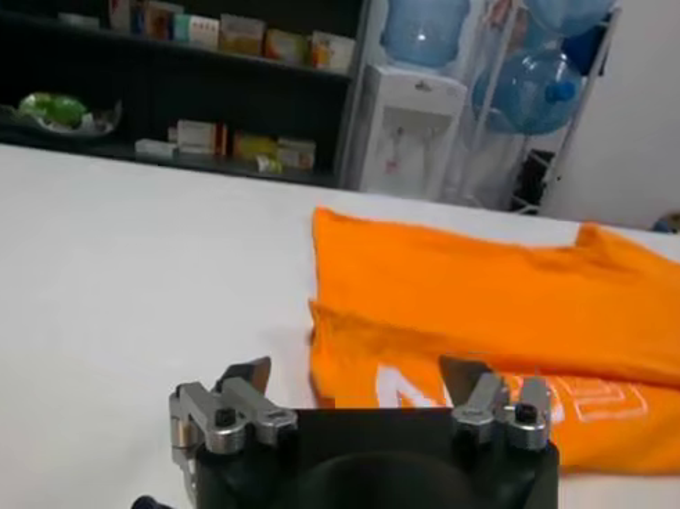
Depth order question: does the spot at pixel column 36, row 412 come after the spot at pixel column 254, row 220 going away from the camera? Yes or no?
No
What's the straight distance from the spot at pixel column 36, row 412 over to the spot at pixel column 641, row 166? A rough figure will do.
2.5 meters
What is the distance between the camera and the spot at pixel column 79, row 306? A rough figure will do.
0.3 meters
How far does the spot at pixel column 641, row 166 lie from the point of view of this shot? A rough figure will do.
2.1 meters
